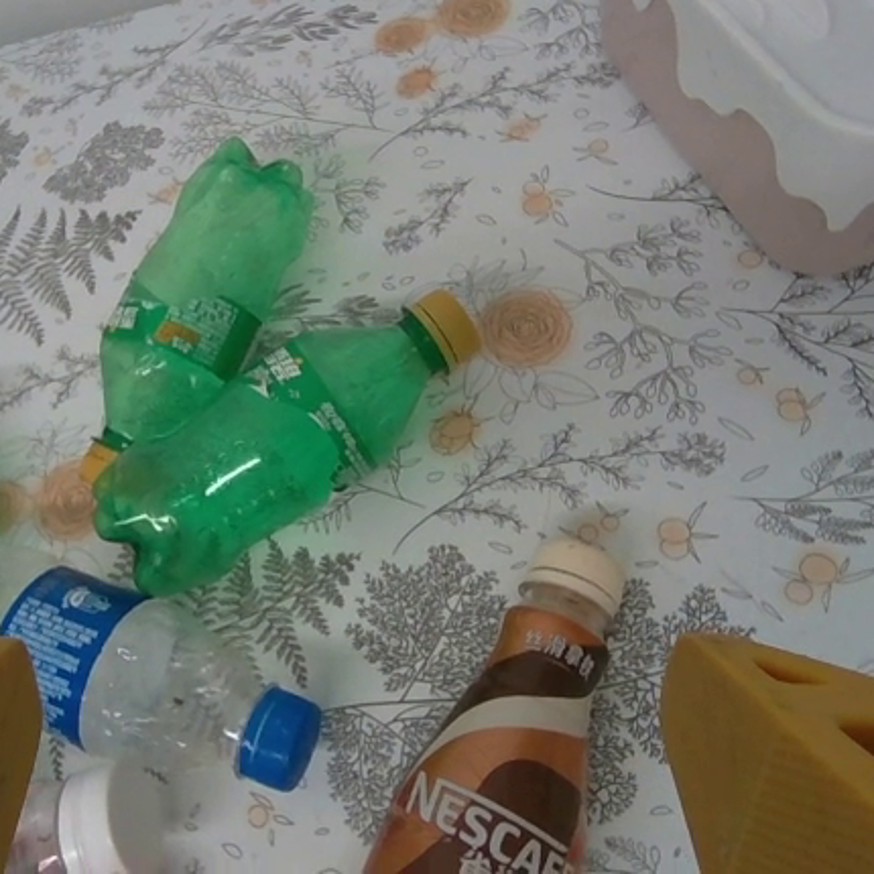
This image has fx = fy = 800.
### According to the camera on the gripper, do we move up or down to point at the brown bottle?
down

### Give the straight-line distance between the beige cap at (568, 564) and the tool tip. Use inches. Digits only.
7.5

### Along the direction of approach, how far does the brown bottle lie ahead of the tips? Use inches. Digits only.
3.1

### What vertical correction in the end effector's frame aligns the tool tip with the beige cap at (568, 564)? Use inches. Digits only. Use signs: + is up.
-4.0

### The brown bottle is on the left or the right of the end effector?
right

